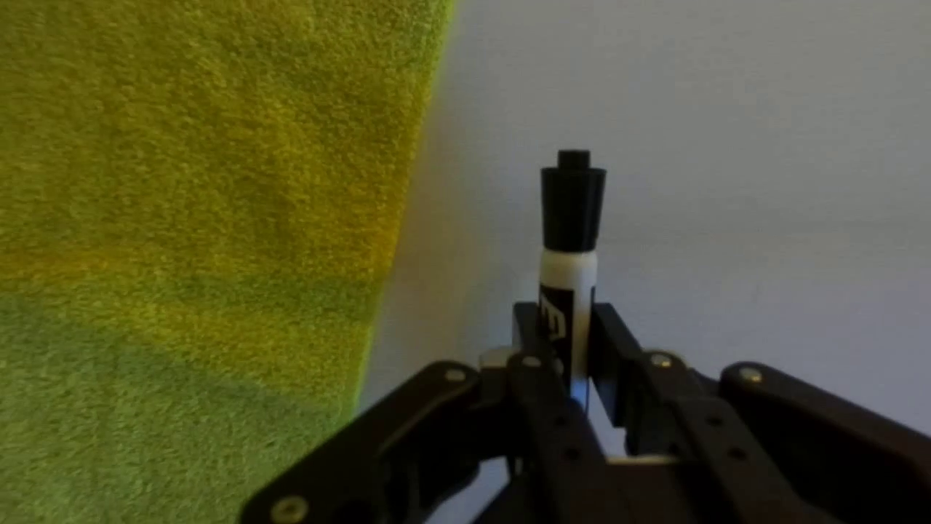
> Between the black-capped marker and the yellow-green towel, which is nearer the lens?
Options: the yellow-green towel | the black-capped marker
the black-capped marker
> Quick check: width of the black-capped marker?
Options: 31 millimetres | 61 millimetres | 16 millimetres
16 millimetres
